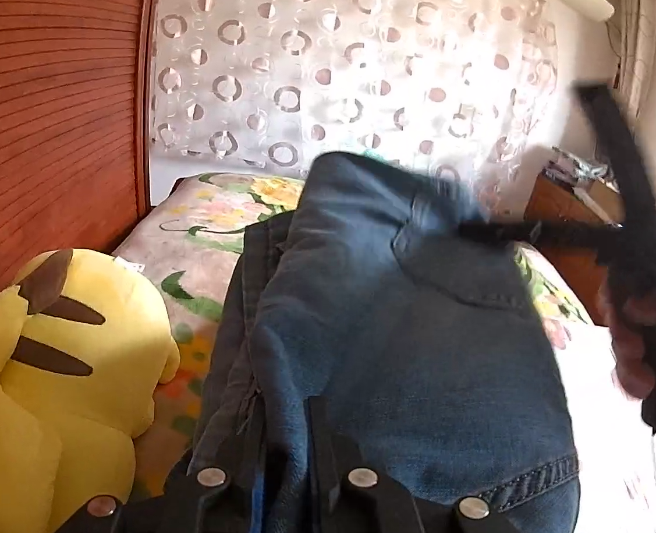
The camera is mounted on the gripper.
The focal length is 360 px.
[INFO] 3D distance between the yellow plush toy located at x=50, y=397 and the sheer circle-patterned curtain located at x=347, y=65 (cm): 180.0
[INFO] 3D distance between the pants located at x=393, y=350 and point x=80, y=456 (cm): 28.3
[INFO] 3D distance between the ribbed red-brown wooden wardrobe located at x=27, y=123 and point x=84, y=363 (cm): 43.6
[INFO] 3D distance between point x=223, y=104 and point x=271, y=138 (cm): 30.8
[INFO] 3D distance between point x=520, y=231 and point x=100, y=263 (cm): 39.8
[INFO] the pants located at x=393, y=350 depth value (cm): 14.3
